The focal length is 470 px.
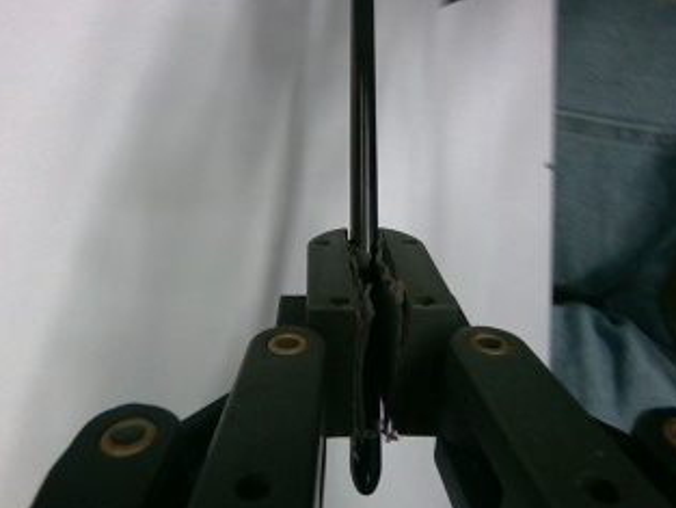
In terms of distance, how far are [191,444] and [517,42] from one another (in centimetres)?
19.5

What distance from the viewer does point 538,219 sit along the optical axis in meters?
0.173

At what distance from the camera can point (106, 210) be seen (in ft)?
0.547

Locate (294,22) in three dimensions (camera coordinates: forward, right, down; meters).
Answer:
(0.191, -0.018, -0.095)

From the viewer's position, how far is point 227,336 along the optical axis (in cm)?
15.7

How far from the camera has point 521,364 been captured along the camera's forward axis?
0.069 meters

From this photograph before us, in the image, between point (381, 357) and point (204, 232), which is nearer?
point (381, 357)

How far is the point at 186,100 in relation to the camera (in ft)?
0.590

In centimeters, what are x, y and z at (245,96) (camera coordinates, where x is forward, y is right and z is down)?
(18.2, -3.6, -6.2)

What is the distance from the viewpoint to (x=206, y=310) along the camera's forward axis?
6.27 inches

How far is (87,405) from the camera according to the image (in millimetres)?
149

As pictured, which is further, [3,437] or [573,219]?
[573,219]

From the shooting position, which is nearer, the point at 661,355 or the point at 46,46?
the point at 46,46

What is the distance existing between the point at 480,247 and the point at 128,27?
0.540ft

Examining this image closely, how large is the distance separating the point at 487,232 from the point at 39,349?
16.0cm

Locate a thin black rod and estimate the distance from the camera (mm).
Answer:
(361, 126), 112 mm

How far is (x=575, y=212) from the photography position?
28.9 cm

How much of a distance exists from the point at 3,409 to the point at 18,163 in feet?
0.291
